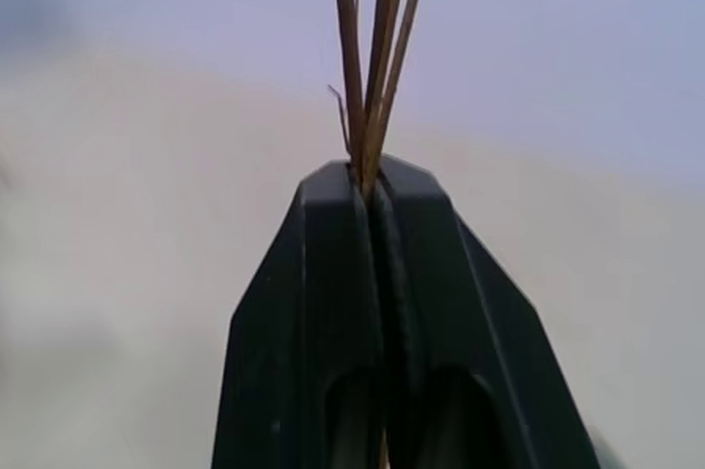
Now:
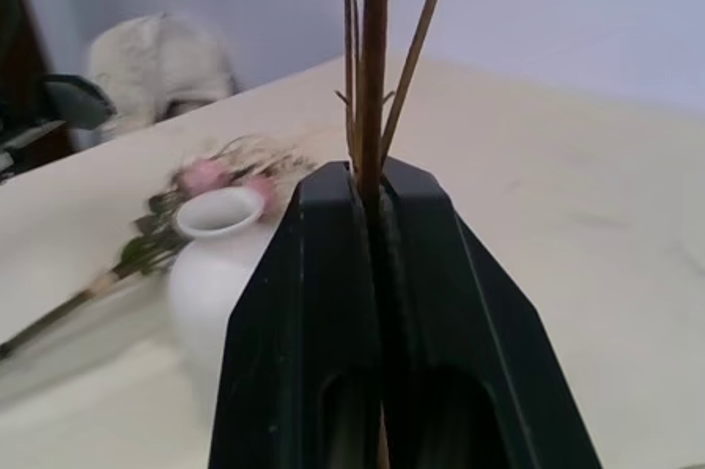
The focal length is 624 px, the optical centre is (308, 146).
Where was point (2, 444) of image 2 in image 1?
out of view
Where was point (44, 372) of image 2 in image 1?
out of view
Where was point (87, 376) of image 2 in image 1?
out of view
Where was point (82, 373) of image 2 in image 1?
out of view
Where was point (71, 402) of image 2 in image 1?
out of view
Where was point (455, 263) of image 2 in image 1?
on the gripper
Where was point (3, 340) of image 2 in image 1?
out of view
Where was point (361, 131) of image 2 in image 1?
on the gripper
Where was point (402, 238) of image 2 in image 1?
on the gripper
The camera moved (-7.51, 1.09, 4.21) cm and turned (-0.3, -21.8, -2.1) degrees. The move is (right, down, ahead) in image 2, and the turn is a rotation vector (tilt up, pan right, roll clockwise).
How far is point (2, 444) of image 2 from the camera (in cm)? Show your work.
In image 1: out of view, so can't triangulate
Depth ≈ 37.4 cm
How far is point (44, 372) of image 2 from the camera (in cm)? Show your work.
In image 1: out of view, so can't triangulate
Depth ≈ 42.4 cm
